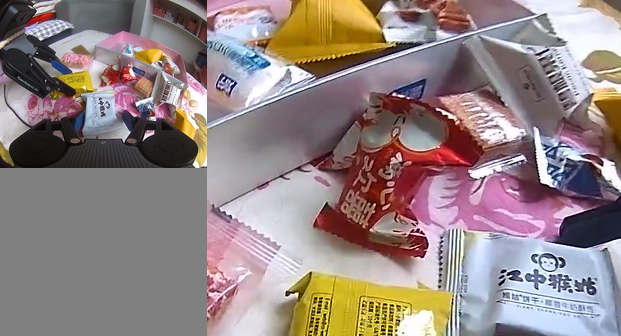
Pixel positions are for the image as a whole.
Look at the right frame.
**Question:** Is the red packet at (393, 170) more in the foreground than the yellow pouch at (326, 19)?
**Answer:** yes

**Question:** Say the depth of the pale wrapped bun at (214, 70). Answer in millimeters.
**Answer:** Seen from the camera, the pale wrapped bun at (214, 70) lies at a depth of 240 millimeters.

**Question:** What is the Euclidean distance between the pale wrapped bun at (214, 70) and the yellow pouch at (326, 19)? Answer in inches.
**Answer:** Measured point to point, the pale wrapped bun at (214, 70) and the yellow pouch at (326, 19) are 2.8 inches apart.

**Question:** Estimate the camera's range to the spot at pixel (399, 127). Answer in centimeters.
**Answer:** In camera coordinates, the spot at pixel (399, 127) has a depth of 19.1 centimeters.

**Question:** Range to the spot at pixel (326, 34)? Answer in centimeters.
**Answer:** The range from the camera to the spot at pixel (326, 34) is 27.1 centimeters.

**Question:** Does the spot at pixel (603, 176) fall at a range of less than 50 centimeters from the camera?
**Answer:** yes

